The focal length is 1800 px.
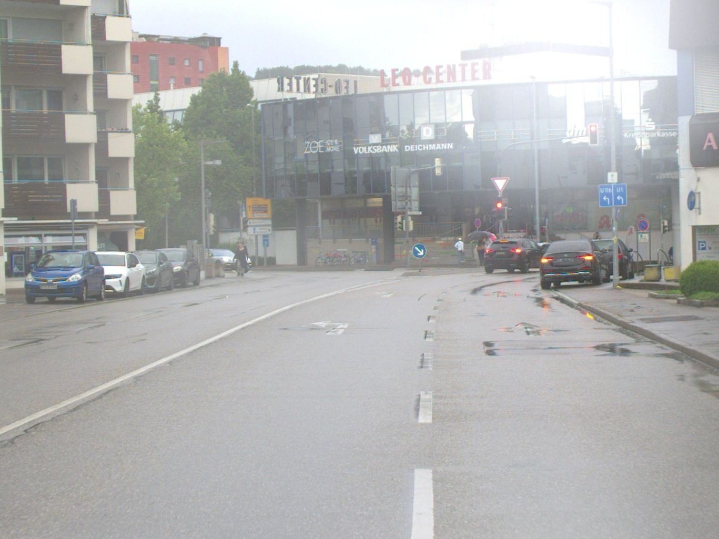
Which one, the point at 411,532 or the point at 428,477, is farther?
the point at 428,477

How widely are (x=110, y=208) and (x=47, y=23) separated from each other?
7.99 metres

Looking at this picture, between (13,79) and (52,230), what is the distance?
37.8ft

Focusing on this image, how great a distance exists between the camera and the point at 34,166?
7317 cm

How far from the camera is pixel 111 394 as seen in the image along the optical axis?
57.1 feet

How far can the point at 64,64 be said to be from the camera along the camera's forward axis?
72.1m

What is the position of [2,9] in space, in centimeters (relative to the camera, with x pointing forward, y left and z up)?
(6148, 1223, 883)

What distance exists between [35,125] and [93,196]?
3.81 metres

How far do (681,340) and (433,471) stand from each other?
13.4 meters

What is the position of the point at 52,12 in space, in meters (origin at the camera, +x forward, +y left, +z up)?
(73.59, 12.56, 10.43)

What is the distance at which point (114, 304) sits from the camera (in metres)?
51.4

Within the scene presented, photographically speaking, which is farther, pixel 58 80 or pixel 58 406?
pixel 58 80

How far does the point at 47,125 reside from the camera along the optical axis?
7127cm

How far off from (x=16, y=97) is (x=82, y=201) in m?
11.5

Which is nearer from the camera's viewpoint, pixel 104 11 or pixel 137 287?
pixel 137 287

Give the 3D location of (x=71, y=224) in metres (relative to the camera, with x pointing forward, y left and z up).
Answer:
(72.27, 11.59, 1.81)

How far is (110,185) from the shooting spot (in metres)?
73.2

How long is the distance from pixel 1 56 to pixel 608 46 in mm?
41084

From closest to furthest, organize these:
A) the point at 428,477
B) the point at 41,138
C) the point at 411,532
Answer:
the point at 411,532, the point at 428,477, the point at 41,138

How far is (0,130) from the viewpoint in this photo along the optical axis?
6200 cm

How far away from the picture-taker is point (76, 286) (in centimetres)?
5091

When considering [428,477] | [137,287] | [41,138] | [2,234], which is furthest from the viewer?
[41,138]

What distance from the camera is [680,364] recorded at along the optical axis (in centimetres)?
2370
